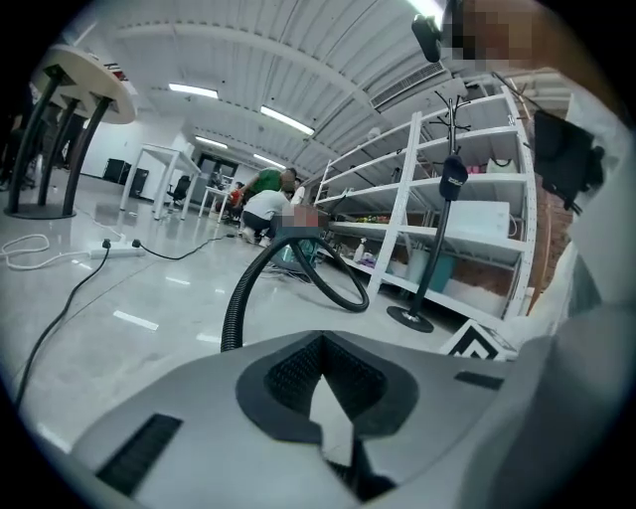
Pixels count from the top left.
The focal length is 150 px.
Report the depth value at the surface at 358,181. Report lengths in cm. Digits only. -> 233.3
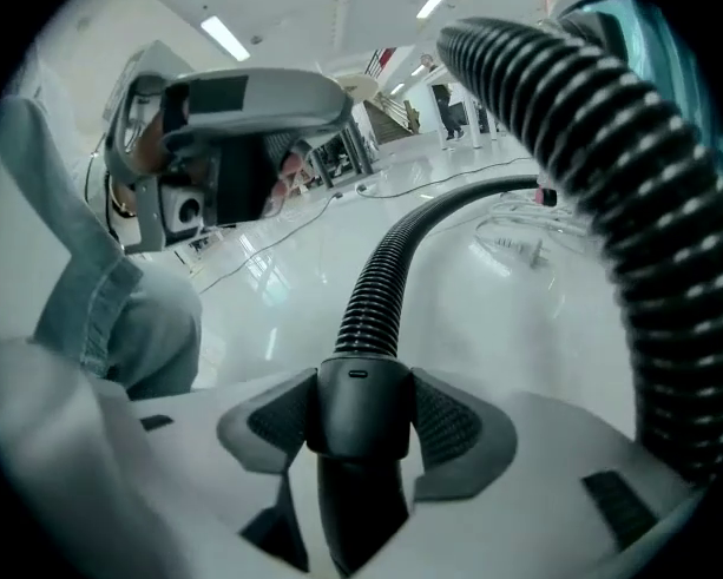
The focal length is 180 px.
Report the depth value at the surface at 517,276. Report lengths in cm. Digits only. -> 18.1
